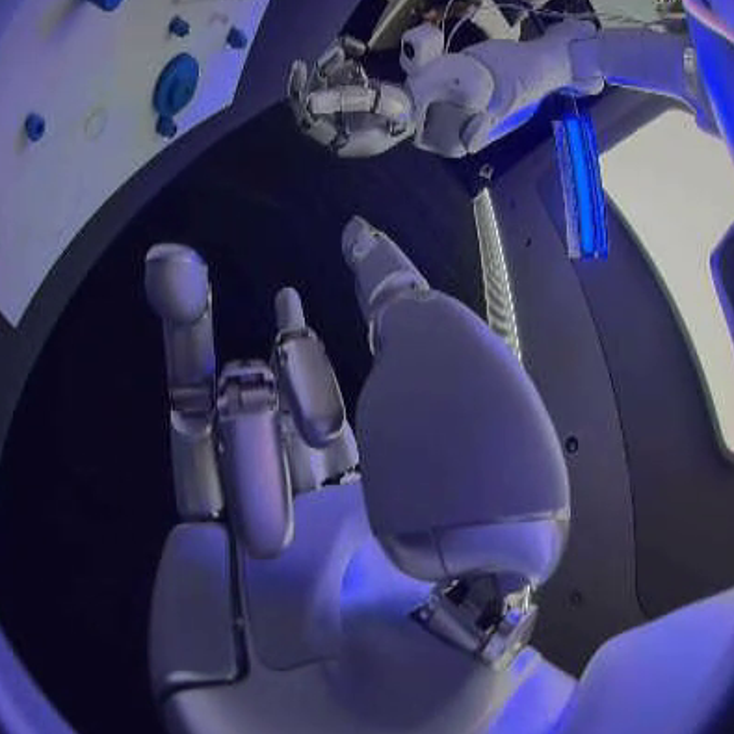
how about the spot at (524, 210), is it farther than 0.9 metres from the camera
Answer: Yes
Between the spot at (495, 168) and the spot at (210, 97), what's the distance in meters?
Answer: 3.237
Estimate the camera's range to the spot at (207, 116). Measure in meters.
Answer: 0.239
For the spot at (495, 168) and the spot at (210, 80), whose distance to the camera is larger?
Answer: spot at (495, 168)
